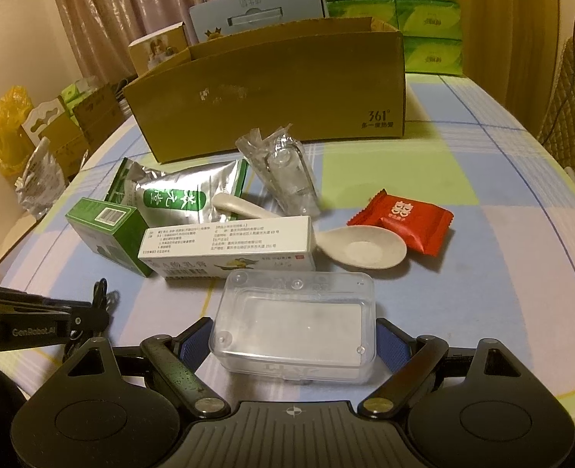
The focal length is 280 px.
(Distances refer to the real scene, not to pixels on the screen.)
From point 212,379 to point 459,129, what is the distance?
396mm

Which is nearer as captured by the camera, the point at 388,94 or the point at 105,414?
the point at 105,414

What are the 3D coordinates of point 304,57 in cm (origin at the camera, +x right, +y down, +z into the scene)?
(1.7, -18.4, 26.0)

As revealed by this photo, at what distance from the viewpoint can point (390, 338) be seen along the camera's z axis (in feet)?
0.339

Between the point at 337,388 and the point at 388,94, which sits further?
the point at 388,94

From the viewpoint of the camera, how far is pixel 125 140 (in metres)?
0.497

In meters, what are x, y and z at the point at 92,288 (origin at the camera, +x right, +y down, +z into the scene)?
(-0.198, 0.053, 0.240)

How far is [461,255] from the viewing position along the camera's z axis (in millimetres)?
188

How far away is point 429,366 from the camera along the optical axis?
0.068 metres

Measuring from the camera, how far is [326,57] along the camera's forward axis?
257 mm

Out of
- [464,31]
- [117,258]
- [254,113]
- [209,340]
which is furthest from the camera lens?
[464,31]

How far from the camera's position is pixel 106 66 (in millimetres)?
1338

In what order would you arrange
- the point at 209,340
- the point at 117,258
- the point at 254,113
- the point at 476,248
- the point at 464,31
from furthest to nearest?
the point at 464,31
the point at 254,113
the point at 117,258
the point at 476,248
the point at 209,340

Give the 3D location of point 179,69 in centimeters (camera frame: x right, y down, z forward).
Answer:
(-12.4, -19.1, 27.6)

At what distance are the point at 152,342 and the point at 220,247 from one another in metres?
0.102

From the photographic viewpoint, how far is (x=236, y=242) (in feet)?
0.595

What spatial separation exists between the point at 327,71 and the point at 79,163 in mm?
1234

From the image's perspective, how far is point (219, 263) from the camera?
0.618 feet

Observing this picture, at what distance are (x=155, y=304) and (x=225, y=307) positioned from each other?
11.5cm

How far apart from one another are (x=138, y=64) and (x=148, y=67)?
26mm

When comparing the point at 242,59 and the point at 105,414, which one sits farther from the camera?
the point at 242,59

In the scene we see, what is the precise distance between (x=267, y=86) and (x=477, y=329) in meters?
0.302

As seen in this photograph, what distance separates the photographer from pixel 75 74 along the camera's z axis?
129.8cm
